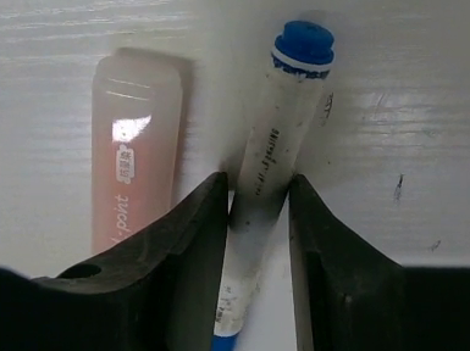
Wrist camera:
Q: Estimate the distance from the fingertips to the blue cap at (x=304, y=40). I need it in millimetres. A rough figure will do.
A: Estimated at 53 mm.
